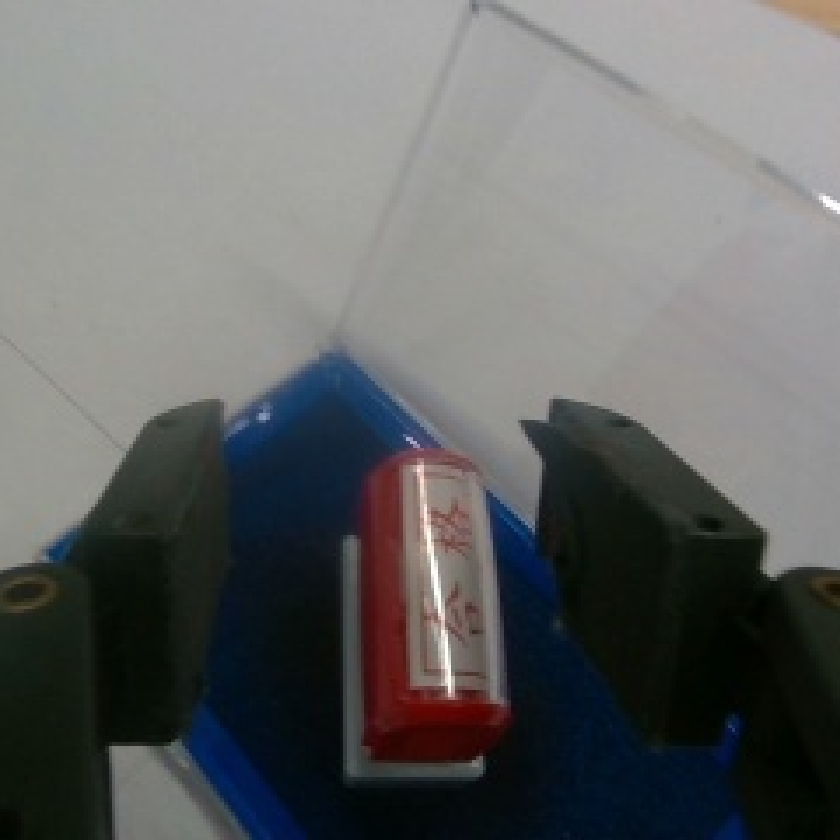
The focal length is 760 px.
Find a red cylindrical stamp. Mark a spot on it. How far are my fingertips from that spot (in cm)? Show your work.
Where the fingertips would meet: pixel (377, 463), depth ≈ 11.2 cm
Red cylindrical stamp: pixel (428, 586), depth ≈ 12.2 cm
Forward = object depth - fingertip depth = 12.2 - 11.2 = 1.0 cm
Right of the fingertips ≈ 0.9 cm
Down from the fingertips ≈ 2.0 cm
Distance = √(forward² + right² + down²) = √(1.0² + 0.9² + 2.0²) = 2.4 cm
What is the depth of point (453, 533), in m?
0.13
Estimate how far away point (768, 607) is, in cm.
7.0
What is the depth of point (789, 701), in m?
0.06
